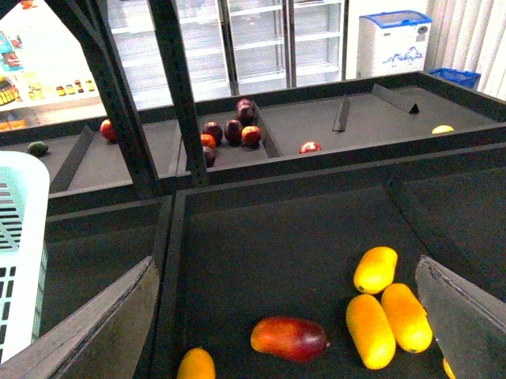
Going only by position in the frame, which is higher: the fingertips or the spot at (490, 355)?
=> In the frame, the fingertips appear higher than the spot at (490, 355).
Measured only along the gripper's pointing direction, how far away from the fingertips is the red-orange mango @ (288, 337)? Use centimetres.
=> About 23.7 centimetres along the axis.
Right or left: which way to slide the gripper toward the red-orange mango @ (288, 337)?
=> My answer: right.
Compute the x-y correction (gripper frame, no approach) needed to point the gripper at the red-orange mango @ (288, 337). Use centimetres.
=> Move 4.7 centimetres right and 37.4 centimetres down.
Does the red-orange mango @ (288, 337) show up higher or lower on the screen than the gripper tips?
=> In the picture, the red-orange mango @ (288, 337) appears lower than the gripper tips.
